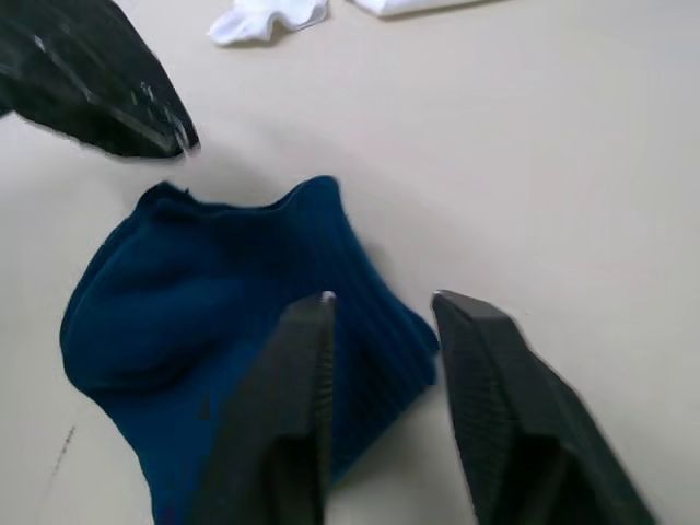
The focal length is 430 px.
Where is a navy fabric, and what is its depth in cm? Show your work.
Position in the image: (176, 305)
Opposite edges: (108, 415), (367, 258)
Size in the image = sqrt((367 - 108)^2 + (415 - 258)^2) = 303 px
Actual size ≈ 9.0 cm
Distance from the camera = focal length * actual size / size in the image = 430 * 9.0 / 303 = 12.8 cm
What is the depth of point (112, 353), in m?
0.126
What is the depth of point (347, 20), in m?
0.298
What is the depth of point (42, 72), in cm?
9.2
